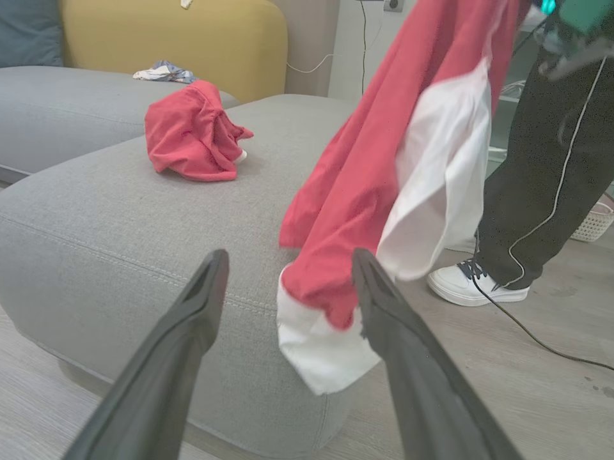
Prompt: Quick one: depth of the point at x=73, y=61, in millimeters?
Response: 1358 millimeters

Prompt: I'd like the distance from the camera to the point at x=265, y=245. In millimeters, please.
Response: 351 millimeters

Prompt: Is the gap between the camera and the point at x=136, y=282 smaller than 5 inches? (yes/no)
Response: no

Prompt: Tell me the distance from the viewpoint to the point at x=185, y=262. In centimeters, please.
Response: 33.0 centimeters

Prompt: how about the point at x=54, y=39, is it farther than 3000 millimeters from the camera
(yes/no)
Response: no

